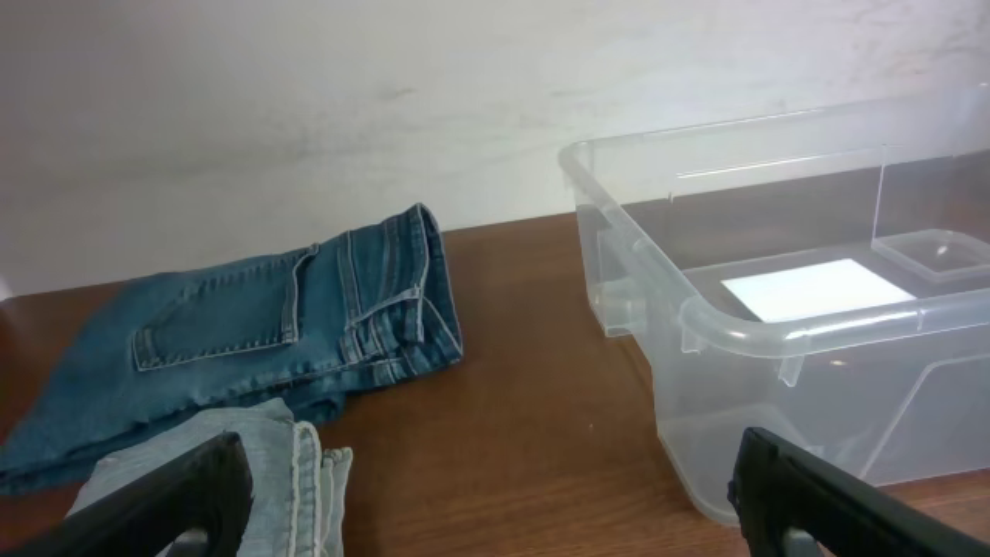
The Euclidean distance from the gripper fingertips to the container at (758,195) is 429 millimeters.
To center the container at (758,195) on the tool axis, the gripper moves 230 millimeters to the right and 55 millimeters down.
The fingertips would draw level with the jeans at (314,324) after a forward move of 282 millimeters.
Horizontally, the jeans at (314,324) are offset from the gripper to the left.
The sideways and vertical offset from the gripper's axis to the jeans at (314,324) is 150 millimeters to the left and 141 millimeters down.
